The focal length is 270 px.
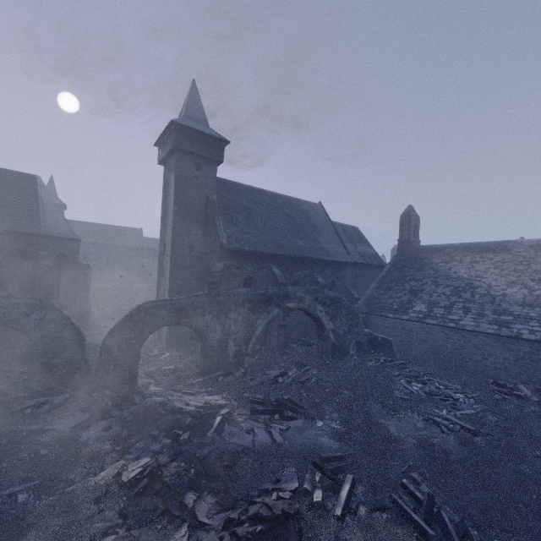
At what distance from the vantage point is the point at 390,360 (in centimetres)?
1736

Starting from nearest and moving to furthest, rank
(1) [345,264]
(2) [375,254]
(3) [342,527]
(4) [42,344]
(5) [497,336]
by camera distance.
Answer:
1. (3) [342,527]
2. (4) [42,344]
3. (5) [497,336]
4. (1) [345,264]
5. (2) [375,254]

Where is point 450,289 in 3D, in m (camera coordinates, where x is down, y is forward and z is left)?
(1.39, 19.78, -13.20)

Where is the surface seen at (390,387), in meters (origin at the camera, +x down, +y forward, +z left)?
(5.76, 13.30, -5.88)

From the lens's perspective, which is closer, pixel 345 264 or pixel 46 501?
pixel 46 501

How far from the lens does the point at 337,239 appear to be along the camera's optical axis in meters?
26.3

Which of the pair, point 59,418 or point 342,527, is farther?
point 59,418

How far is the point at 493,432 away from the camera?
9.79 m

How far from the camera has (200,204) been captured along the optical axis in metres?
19.5

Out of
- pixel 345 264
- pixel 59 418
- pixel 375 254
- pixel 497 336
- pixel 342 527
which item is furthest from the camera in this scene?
pixel 375 254

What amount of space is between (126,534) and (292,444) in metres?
5.01

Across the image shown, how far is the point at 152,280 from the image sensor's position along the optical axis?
37500 millimetres

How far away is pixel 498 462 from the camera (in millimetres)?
7754

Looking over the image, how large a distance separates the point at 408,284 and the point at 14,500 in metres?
24.2

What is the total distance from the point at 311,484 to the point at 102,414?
288 inches

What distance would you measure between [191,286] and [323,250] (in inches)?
457

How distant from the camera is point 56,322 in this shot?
1110 centimetres

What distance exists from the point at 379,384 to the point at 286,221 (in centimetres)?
1459

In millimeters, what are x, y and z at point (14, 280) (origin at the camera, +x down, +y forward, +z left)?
(662, 18422, 17414)

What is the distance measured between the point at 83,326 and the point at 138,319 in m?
13.3

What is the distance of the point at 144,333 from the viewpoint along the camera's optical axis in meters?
11.8

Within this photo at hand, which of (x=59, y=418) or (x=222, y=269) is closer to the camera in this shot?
(x=59, y=418)

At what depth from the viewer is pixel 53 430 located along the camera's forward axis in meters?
8.61
